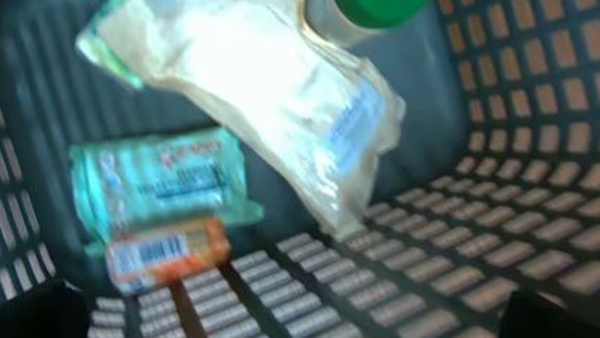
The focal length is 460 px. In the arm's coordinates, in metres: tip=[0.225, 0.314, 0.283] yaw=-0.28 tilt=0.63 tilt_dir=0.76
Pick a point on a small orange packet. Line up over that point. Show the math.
Small orange packet: at (163, 253)
Spot straight below the gripper: (168, 217)
Error right in the picture: about -0.005 m
Error up in the picture: about -0.020 m
Picture right, in the arm's axes = (cos(yaw), sin(yaw)) = (cos(-0.28), sin(-0.28)) = (0.961, -0.276)
Picture up, in the arm's axes = (-sin(yaw), cos(yaw)) = (0.276, 0.961)
Move = error right * picture right + error up * picture up = -0.005 * (0.961, -0.276) + (-0.020) * (0.276, 0.961) = (-0.010, -0.018) m
Goal = tip + move = (0.225, 0.314) + (-0.010, -0.018) = (0.215, 0.296) m
Length of the move = sqrt((-0.010)^2 + (-0.018)^2) = 0.021 m
Lined up already (within 0.02 m)? 0.021 >= 0.02, so no
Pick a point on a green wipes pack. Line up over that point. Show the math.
Green wipes pack: at (153, 179)
Spot straight below the gripper: (168, 217)
Error right in the picture: about -0.010 m
Error up in the picture: about 0.026 m
Picture right, in the arm's axes = (cos(yaw), sin(yaw)) = (cos(-0.28), sin(-0.28)) = (0.961, -0.276)
Picture up, in the arm's axes = (-sin(yaw), cos(yaw)) = (0.276, 0.961)
Move = error right * picture right + error up * picture up = -0.010 * (0.961, -0.276) + 0.026 * (0.276, 0.961) = (-0.002, 0.028) m
Goal = tip + move = (0.225, 0.314) + (-0.002, 0.028) = (0.223, 0.342) m
Length of the move = sqrt((-0.002)^2 + 0.028^2) = 0.028 m
Lined up already (within 0.02 m)? 0.028 >= 0.02, so no
